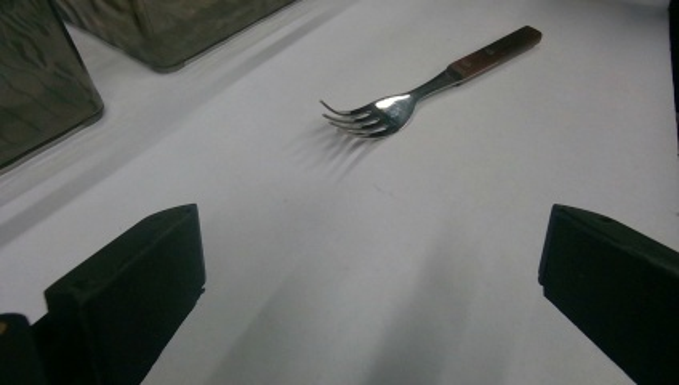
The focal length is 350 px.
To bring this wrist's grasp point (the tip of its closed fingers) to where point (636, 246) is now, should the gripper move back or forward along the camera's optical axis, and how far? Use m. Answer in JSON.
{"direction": "back", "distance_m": 0.053}

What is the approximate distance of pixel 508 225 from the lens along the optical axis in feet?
0.511

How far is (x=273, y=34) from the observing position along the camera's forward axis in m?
0.229

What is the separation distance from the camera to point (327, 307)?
12.5 cm

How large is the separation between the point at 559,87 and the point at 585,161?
0.068 m

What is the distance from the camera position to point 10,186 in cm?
14.0

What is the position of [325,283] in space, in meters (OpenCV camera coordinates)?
(-0.005, 0.034, 0.130)

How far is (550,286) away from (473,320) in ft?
0.193

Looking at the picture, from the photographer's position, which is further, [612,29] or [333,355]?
[612,29]

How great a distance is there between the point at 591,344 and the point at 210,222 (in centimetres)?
15.2

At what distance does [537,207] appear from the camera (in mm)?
163

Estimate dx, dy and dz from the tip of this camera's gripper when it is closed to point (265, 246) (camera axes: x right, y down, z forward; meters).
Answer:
(-0.039, 0.013, 0.023)

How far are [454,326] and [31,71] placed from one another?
0.186 metres

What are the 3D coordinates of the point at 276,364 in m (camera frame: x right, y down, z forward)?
(-0.021, 0.056, 0.112)

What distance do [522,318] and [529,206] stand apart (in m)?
0.057

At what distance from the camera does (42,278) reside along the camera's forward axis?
120mm

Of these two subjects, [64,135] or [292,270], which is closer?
[292,270]

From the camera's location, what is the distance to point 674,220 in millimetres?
168

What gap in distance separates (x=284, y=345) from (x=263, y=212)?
5.4 centimetres

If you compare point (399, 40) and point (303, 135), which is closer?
point (303, 135)

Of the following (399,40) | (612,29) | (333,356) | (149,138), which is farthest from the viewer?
(612,29)

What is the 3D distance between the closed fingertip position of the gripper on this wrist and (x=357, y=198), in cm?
4.2

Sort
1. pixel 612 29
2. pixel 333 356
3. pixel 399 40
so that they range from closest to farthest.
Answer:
pixel 333 356
pixel 399 40
pixel 612 29

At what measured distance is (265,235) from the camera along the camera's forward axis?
140 millimetres

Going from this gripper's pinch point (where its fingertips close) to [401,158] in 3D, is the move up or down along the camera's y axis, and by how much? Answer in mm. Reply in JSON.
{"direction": "up", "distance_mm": 25}

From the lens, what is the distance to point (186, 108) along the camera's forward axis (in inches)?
7.02

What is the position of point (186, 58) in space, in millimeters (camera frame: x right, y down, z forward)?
(-87, -76, 195)
